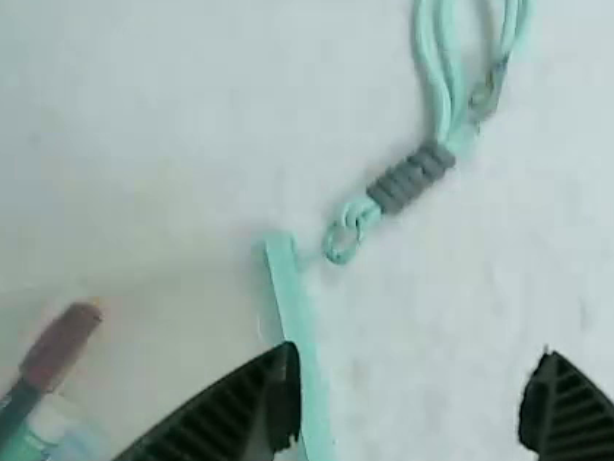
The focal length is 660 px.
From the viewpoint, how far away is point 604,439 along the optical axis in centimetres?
10.3

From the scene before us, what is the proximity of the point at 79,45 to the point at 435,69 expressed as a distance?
15.5 cm

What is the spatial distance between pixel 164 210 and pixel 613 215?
192 mm

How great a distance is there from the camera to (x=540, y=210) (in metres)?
0.275

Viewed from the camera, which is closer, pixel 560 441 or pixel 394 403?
pixel 560 441

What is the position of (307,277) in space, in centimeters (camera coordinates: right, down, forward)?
(0.0, 2.1, 28.4)

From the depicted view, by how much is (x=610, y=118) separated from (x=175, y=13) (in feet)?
0.622

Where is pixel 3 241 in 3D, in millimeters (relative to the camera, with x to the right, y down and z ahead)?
(-135, 5, 300)

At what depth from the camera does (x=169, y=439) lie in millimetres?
104

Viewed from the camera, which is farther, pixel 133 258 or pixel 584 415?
pixel 133 258

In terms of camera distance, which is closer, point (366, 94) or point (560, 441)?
point (560, 441)

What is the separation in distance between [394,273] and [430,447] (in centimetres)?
7.6

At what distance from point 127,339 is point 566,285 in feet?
0.627

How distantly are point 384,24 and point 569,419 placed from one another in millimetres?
213

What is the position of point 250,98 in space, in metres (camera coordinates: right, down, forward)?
(-0.024, -0.057, 0.290)

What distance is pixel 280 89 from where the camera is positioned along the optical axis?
28.9cm

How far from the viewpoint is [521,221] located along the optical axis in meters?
0.275

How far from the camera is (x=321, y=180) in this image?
0.286 meters

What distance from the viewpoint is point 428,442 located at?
0.274 meters

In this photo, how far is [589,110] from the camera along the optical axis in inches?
10.79

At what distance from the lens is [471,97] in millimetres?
279
